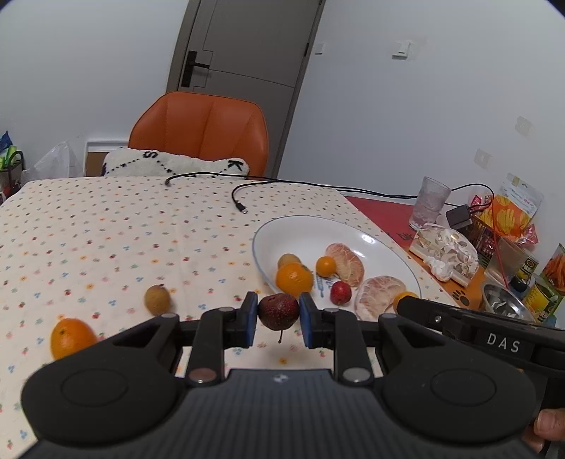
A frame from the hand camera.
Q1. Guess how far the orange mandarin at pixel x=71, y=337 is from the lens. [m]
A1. About 0.125 m from the camera.

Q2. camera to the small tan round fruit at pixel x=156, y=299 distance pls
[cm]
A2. 20.0 cm.

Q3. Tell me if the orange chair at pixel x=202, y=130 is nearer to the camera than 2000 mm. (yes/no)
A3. Yes

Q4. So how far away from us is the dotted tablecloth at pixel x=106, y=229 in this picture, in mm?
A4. The depth is 286 mm.

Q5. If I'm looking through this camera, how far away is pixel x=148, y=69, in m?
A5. Close to 1.168 m.

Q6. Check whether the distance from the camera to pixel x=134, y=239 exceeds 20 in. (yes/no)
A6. No

